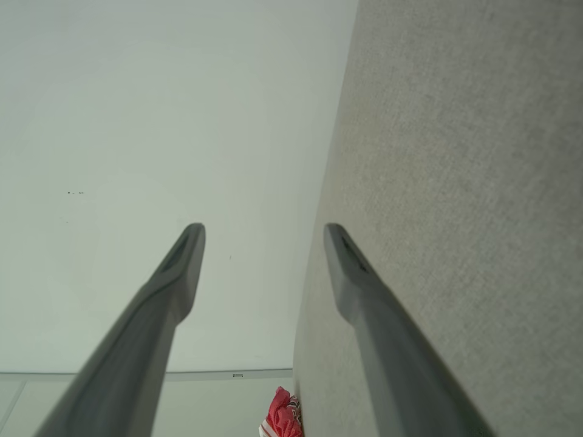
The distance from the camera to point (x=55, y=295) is 81 cm.
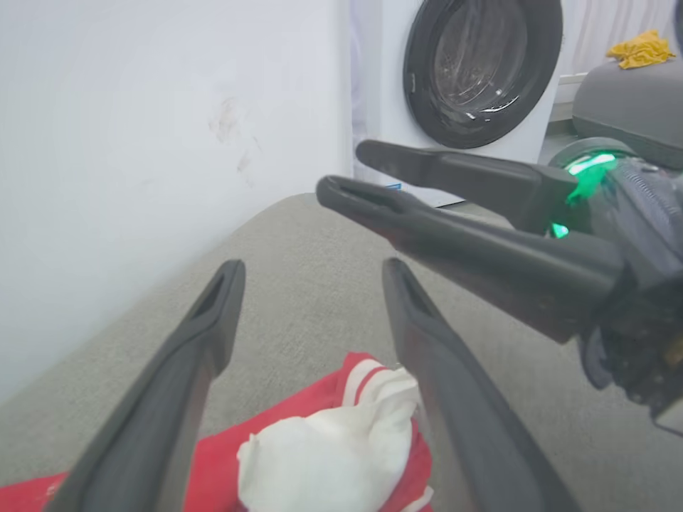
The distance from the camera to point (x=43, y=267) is 41 cm.
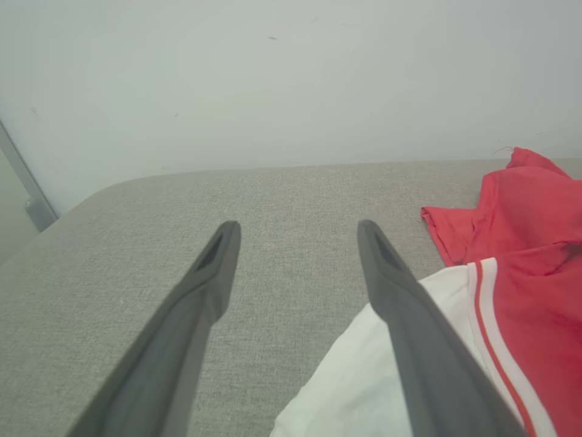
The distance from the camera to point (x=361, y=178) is 39 cm.
